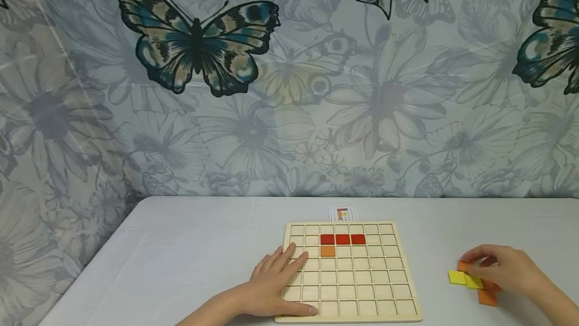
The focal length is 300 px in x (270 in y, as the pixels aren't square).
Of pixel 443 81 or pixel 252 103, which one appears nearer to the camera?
pixel 443 81

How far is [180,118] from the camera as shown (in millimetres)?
591

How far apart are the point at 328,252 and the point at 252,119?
1.038 ft

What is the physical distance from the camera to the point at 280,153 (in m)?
0.640

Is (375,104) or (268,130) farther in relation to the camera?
(268,130)

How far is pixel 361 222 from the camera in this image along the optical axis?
1.967 feet

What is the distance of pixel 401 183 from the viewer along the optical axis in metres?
0.640

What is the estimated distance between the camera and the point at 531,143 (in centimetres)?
55.0

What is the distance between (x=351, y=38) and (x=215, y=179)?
0.423m

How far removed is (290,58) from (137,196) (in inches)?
20.16

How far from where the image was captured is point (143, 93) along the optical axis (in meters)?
0.563

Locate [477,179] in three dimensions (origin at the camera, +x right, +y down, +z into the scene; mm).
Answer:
(407, 37, 614)

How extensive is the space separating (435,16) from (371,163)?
11.77 inches

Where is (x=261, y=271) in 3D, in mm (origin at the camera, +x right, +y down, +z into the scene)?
(-46, 203, 504)

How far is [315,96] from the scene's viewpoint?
0.557m

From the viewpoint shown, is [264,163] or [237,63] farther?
[264,163]

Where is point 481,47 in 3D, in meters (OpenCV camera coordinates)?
(0.293, -0.197, 0.446)

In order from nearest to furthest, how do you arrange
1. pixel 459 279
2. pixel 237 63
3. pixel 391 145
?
pixel 459 279 → pixel 237 63 → pixel 391 145

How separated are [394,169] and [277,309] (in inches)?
15.19

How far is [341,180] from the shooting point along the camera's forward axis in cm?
67.3

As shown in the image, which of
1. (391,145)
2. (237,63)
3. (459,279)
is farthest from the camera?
(391,145)

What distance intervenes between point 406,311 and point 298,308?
0.536 ft

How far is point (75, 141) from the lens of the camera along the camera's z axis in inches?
23.44
